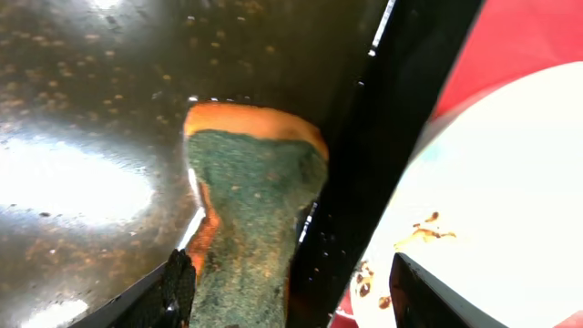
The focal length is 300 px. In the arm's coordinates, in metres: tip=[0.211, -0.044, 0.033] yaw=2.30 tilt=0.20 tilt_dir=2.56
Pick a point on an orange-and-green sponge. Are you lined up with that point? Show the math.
Orange-and-green sponge: pixel (255, 200)
Where the gripper would land: (281, 239)
Gap right in the image ~ -0.009 m
Gap up in the image ~ 0.017 m
Image right, in the arm's axes = (cos(yaw), sin(yaw)) = (cos(2.30), sin(2.30)) = (-0.666, 0.746)
Image up, in the arm's axes = (-sin(yaw), cos(yaw)) = (-0.746, -0.666)
Move = gap right * image right + gap up * image up = -0.009 * (-0.666, 0.746) + 0.017 * (-0.746, -0.666) = (-0.007, -0.018) m
Target = tip + move = (0.211, -0.044) + (-0.007, -0.018) = (0.204, -0.062) m
Length of the move = sqrt((-0.007)**2 + (-0.018)**2) = 0.019 m
Lined up (within 0.02 m)? 0.019 < 0.02, so yes
